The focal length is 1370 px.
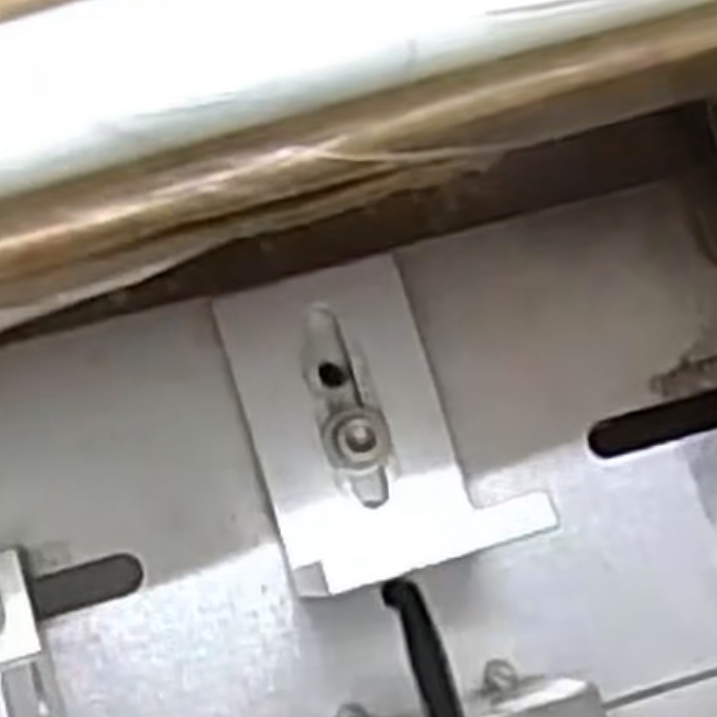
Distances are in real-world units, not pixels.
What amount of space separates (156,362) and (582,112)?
102mm

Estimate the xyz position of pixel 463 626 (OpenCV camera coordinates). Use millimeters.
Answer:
(20, 51, 268)

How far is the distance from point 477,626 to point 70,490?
82mm

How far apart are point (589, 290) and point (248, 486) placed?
8.0 centimetres

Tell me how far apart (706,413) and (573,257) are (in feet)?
0.135

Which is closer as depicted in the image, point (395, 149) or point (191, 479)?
point (395, 149)

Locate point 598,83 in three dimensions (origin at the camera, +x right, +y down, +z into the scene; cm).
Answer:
(3.6, -4.1, 20.3)

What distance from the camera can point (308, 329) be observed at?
0.882 ft

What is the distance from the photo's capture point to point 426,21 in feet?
0.629

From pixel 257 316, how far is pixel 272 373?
0.012 m

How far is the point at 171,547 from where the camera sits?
0.866 ft

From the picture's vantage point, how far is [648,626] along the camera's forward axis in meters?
0.273

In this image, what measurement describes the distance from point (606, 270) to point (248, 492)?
86 millimetres

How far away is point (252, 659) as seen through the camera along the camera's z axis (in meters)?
0.263

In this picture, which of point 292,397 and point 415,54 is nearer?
point 415,54

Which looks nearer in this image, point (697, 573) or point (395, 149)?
point (395, 149)

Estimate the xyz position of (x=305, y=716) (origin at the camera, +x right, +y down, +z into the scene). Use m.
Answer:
(-0.010, 0.067, 0.262)

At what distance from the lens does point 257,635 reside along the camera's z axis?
26.4cm

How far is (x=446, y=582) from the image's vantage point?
10.56 inches

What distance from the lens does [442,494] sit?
0.266 metres

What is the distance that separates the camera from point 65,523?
26.2 centimetres
